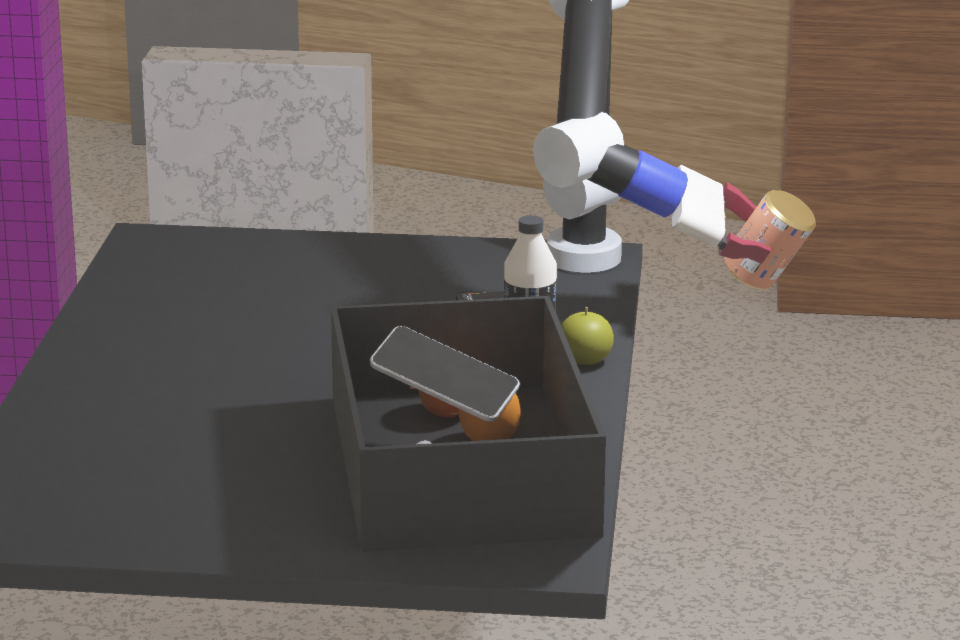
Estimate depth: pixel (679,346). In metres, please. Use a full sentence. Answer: Measured from the camera, pixel (679,346) is 5.12 metres away.
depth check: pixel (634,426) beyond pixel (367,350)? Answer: yep
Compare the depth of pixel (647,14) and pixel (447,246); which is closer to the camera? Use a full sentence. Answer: In the comparison between pixel (647,14) and pixel (447,246), the closer to the camera is pixel (447,246).
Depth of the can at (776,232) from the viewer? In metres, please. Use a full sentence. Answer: The distance between the lens and the can at (776,232) is 3.12 metres.
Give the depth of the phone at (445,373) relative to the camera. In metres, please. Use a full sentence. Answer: The camera's distance to the phone at (445,373) comes out to 2.84 metres.
